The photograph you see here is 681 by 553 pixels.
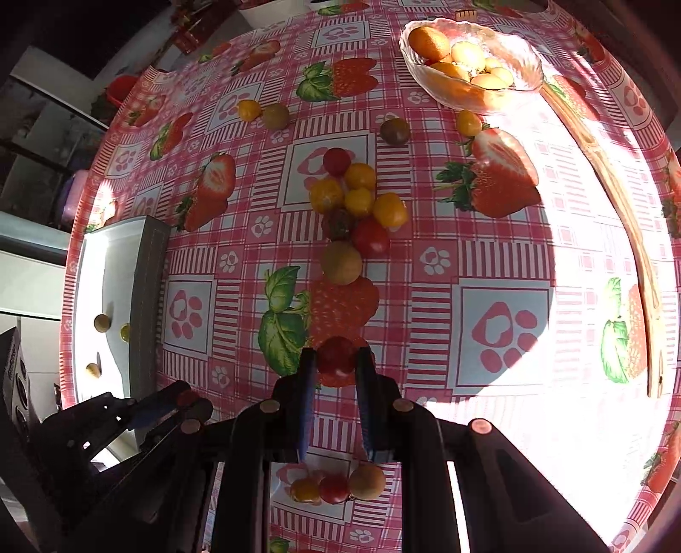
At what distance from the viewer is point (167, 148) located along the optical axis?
26.4 centimetres

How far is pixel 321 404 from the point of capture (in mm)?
161

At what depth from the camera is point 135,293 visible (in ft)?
0.621

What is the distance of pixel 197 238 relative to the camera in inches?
8.33

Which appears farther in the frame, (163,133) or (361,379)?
(163,133)

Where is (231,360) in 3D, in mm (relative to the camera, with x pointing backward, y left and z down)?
(-185, 79, 54)

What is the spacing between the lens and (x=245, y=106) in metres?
0.200

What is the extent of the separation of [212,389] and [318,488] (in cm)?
11.3

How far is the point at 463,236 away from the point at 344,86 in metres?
0.180

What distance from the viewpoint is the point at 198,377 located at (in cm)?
19.3

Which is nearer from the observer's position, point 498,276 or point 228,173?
point 498,276

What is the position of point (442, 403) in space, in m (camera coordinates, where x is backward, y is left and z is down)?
(-0.139, -0.065, 0.069)

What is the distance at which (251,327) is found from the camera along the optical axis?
18.3cm

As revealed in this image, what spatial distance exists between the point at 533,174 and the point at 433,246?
103mm

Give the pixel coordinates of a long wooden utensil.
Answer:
[630, 230]

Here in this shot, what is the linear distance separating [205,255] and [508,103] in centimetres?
27.4

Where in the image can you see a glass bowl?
[528, 55]

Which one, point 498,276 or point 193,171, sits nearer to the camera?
point 498,276

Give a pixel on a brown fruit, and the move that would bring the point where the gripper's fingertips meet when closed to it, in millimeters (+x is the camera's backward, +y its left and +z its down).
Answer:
(341, 263), offset (-20, -3, -52)

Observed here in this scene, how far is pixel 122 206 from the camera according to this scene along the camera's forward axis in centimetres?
28.0
